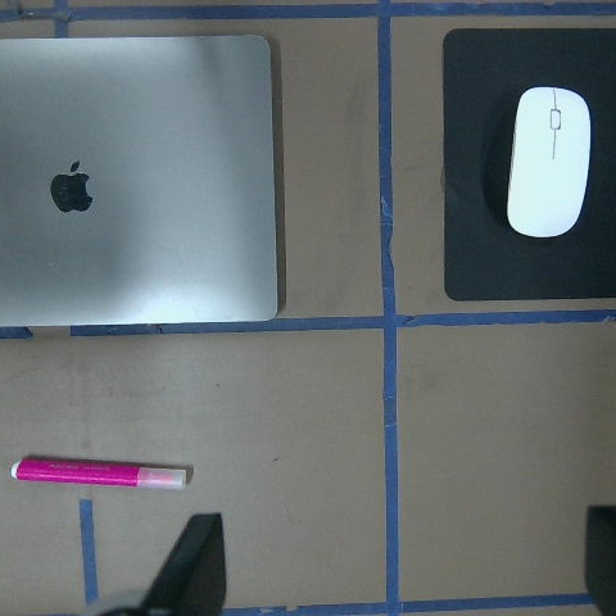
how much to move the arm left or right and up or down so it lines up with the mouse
13 cm to the right, 16 cm up

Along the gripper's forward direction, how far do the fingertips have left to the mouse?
approx. 30 cm

